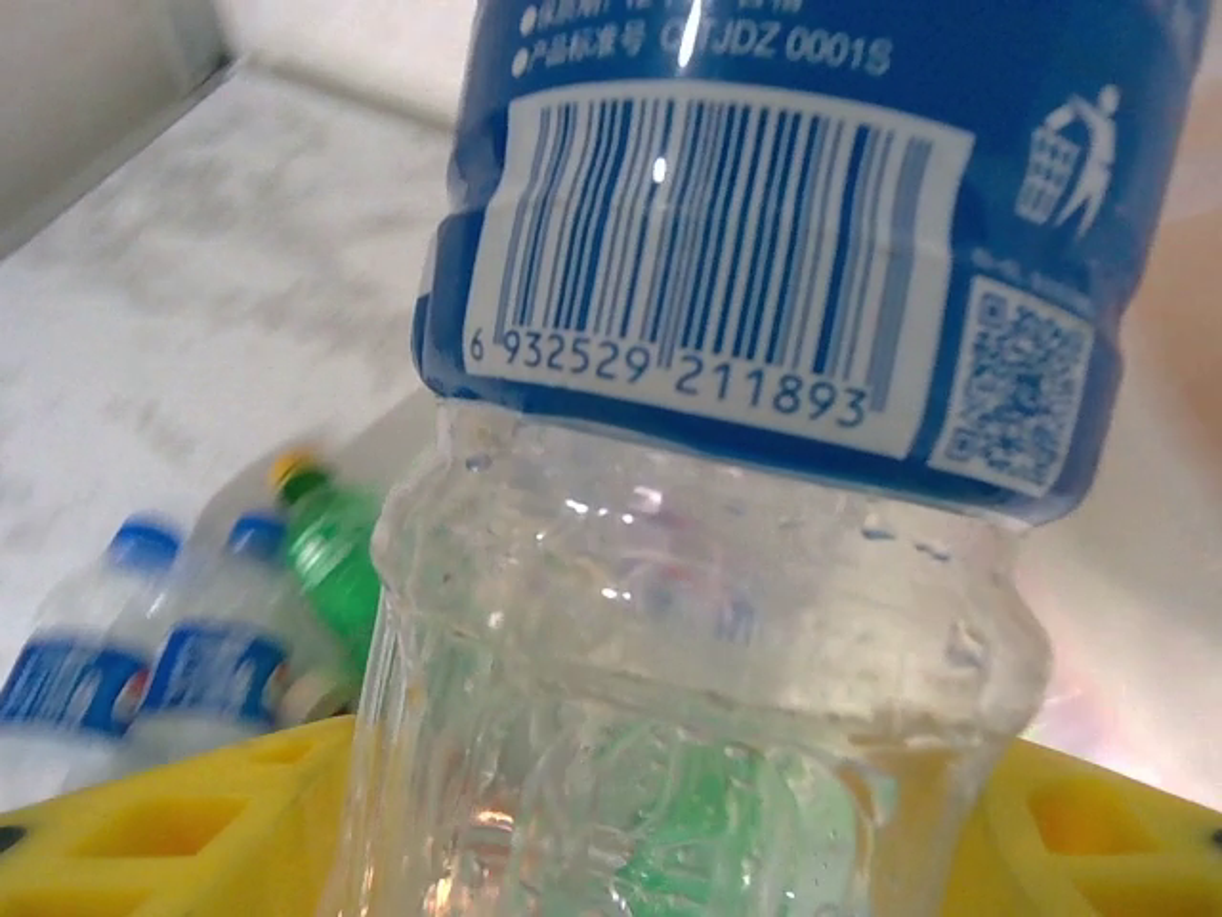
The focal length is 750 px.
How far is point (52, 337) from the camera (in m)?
0.482
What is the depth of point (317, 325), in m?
0.508
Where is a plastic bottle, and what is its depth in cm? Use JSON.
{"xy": [79, 679], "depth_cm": 32.4}
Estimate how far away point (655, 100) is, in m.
0.059
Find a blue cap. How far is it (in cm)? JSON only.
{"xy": [256, 535], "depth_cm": 38.7}
